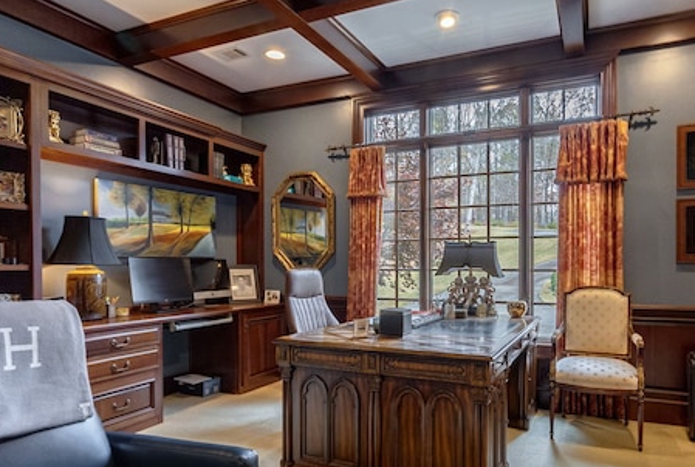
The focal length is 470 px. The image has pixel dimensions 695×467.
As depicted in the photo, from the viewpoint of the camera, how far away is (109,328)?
3403 millimetres

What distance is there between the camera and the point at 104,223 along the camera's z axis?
3.77 metres

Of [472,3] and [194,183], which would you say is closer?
[472,3]

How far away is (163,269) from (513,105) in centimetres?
352

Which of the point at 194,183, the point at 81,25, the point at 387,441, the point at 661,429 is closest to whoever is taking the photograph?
the point at 387,441

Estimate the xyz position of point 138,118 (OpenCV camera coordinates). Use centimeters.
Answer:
(-169, -93, 415)

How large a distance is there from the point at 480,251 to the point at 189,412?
2.74m

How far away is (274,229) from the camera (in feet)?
17.3

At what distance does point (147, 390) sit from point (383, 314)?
6.91ft

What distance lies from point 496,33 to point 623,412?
323 cm

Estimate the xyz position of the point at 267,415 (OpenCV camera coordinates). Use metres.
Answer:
(-0.65, 1.49, 3.80)

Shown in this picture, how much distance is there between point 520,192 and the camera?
4.09 metres

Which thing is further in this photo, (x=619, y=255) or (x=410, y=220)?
(x=410, y=220)

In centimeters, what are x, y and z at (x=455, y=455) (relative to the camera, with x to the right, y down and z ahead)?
(54, 110, 220)

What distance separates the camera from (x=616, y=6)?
11.2 ft

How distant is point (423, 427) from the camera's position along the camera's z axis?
89.7 inches

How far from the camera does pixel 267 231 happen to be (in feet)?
17.5

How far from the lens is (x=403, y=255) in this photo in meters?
4.67

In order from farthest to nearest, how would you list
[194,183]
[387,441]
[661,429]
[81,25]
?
1. [194,183]
2. [81,25]
3. [661,429]
4. [387,441]

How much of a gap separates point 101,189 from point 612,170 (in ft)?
13.6

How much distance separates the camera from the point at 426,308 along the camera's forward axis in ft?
14.8

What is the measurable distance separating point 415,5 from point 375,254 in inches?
85.4

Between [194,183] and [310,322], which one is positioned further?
[194,183]
